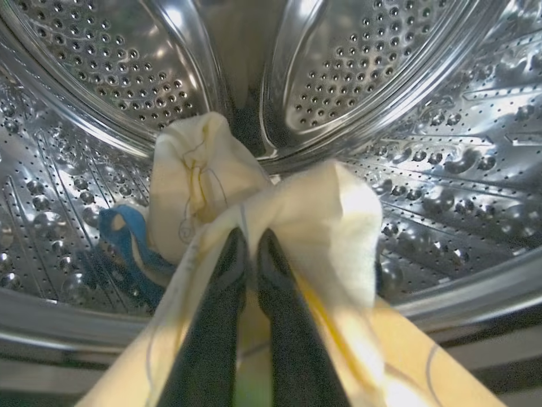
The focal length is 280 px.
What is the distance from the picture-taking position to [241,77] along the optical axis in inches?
10.58

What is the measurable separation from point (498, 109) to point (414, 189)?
8.3 cm

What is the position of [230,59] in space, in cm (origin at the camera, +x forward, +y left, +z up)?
(25.9, 3.9, 13.8)

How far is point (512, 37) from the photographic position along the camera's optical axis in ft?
0.666

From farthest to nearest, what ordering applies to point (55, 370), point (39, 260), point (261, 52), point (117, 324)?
point (261, 52) > point (39, 260) > point (117, 324) > point (55, 370)

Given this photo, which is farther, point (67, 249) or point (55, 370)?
point (67, 249)

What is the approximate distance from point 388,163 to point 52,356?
27.4cm

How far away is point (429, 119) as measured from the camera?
0.812ft

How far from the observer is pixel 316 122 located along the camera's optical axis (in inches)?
11.41

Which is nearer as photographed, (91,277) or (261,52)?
(91,277)

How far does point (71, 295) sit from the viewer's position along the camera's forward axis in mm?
183

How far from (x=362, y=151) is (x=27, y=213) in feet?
0.957

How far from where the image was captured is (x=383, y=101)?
10.73 inches

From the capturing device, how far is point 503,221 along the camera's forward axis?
189mm

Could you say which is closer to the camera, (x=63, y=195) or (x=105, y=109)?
(x=63, y=195)

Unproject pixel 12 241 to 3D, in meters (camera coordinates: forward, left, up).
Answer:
(0.172, 0.176, -0.026)

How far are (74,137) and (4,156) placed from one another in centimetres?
6.9

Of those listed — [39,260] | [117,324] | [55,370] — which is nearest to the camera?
[55,370]

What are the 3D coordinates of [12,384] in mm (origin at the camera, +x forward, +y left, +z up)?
(101, 105, -74)

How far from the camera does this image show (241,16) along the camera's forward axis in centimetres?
23.4

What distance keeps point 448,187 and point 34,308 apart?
0.929 ft

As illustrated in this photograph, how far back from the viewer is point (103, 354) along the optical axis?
12.8cm

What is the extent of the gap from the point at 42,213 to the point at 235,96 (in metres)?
0.200
